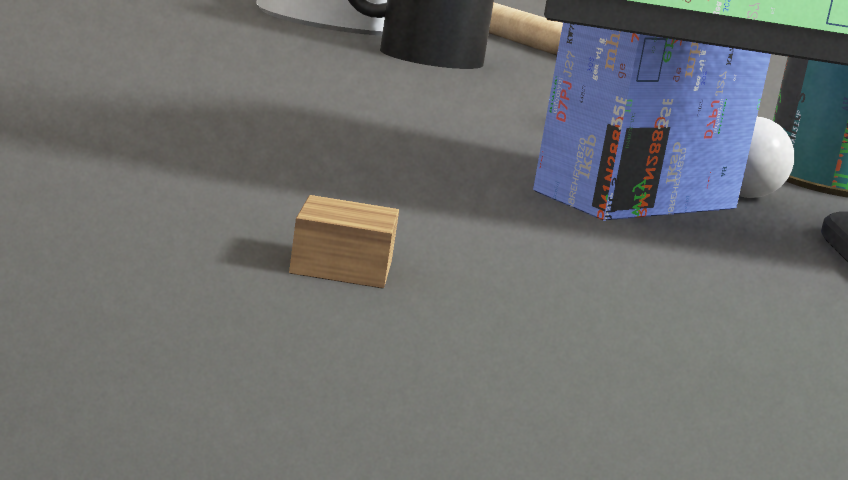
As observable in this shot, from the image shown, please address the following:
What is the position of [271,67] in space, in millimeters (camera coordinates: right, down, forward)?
(-92, -104, 792)

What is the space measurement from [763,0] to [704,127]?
100mm

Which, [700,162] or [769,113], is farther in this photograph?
[769,113]

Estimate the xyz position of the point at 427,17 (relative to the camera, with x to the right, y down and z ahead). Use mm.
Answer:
(2, -149, 878)

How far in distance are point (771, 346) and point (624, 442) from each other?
0.369 ft

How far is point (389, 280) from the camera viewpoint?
0.44 meters

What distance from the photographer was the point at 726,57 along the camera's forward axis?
1.896 ft

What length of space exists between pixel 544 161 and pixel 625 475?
276 millimetres

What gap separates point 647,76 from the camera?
549 mm

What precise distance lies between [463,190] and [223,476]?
297 millimetres

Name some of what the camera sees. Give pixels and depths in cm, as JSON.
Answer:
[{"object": "block", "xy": [344, 241], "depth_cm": 43.0}]

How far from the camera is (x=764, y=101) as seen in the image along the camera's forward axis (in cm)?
95.7

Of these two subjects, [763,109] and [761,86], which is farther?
[763,109]

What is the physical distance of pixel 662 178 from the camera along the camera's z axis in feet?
1.89

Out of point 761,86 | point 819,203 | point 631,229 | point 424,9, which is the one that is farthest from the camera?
point 424,9

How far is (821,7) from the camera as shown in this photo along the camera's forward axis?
1.618 feet

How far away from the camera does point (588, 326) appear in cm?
42.9

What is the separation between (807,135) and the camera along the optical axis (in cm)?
67.9
